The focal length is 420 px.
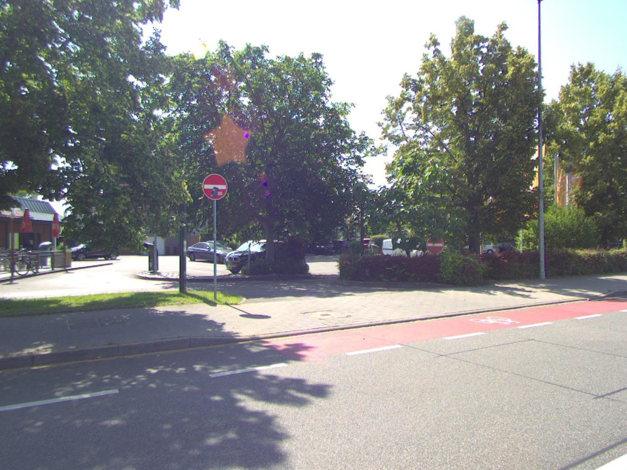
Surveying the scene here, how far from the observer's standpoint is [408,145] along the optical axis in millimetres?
18557

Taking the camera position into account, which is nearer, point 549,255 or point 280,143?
point 549,255

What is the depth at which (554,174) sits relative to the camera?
2498cm

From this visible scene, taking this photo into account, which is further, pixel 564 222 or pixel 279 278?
pixel 564 222

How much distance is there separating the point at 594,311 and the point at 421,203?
9.00 metres

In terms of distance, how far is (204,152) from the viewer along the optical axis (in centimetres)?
1705

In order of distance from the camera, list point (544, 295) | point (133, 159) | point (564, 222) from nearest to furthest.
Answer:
1. point (133, 159)
2. point (544, 295)
3. point (564, 222)

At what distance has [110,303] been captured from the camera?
27.2 ft

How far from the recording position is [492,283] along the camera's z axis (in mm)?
14054

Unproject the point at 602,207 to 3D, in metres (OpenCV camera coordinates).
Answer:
(15.20, -1.42, 23.37)

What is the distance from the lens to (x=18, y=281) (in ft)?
51.0

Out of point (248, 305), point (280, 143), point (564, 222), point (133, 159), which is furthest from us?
point (564, 222)

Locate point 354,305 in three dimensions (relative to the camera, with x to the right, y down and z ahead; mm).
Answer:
(895, 1534, 9623)

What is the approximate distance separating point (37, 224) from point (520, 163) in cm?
4158

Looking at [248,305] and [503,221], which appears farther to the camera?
[503,221]

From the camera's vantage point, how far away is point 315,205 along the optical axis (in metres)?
18.9

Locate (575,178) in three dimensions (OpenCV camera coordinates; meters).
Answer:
(14.33, -3.00, 24.12)

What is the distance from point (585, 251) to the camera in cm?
1894

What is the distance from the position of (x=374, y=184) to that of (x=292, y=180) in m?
4.67

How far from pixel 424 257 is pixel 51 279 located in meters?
14.3

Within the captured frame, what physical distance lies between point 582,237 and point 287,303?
60.4ft

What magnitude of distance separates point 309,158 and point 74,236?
11962mm

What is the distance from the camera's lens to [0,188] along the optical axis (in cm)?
854
